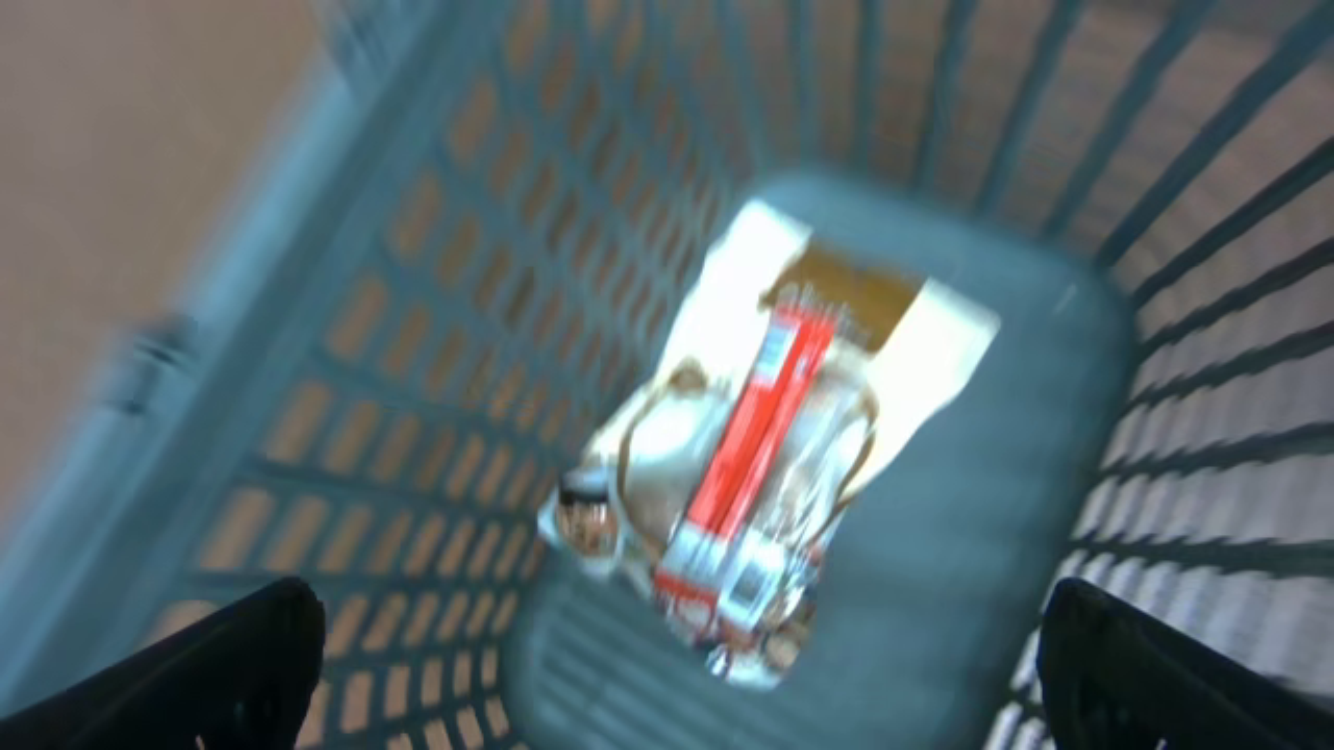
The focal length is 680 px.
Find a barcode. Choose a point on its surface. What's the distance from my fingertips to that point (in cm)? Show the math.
Where the fingertips would meet: pixel (662, 616), depth ≈ 9.5 cm
Barcode: pixel (780, 336), depth ≈ 35.5 cm
Forward = object depth − fingertip depth = 35.5 − 9.5 = 26.0 cm
Right of the fingertips ≈ 5.9 cm
Down from the fingertips ≈ -5.5 cm
Total distance = √(forward² + right² + down²) = √(26.0² + 5.9² + (-5.5)²) = 27.2 cm
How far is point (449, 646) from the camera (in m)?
0.320
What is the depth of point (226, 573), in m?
0.200
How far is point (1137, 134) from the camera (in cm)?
26.8
